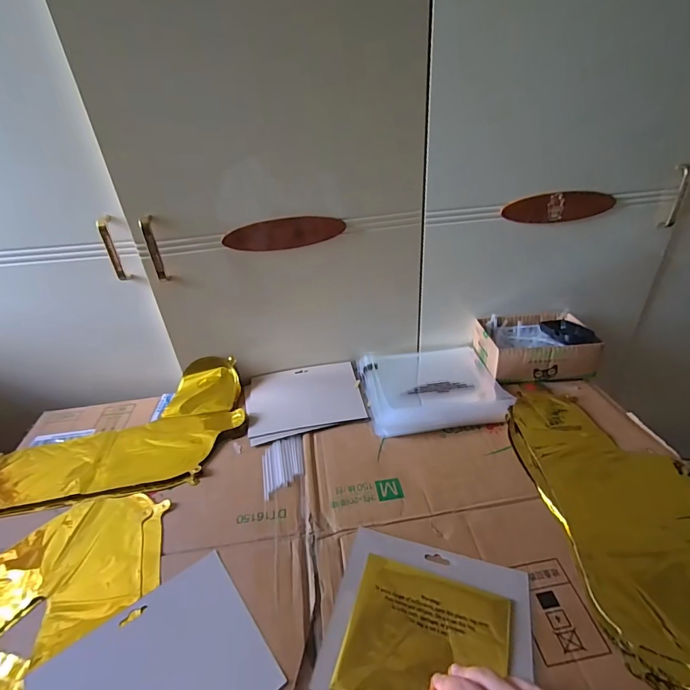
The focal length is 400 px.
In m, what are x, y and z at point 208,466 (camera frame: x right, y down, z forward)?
(-0.205, 0.183, 0.595)

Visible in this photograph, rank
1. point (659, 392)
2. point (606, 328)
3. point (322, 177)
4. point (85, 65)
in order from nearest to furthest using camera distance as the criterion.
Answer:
point (85, 65)
point (322, 177)
point (606, 328)
point (659, 392)

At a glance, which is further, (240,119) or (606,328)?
(606,328)

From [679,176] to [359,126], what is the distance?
55.3 cm

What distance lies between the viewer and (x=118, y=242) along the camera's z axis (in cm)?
63.1

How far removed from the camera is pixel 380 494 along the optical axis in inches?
21.13

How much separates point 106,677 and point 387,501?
1.121ft

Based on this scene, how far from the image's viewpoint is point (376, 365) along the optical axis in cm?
75.9

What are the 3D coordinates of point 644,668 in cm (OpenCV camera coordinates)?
(27.7, 29.9, 36.7)

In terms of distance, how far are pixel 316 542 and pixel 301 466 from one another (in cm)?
12.1

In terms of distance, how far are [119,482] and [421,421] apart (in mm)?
466

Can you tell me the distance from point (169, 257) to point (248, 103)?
28.8cm

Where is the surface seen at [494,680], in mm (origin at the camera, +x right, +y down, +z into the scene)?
(124, 278, 330)

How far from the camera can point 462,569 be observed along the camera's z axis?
1.469ft

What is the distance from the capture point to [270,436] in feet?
2.091

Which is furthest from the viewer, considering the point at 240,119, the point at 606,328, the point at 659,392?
the point at 659,392

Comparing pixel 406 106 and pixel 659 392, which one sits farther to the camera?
pixel 659 392

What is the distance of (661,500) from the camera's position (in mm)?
504

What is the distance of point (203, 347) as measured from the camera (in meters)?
0.727

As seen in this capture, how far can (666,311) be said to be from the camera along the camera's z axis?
1007mm

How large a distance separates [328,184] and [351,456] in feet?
1.587

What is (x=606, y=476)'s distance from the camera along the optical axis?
1.794 feet

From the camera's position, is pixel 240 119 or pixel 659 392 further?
pixel 659 392
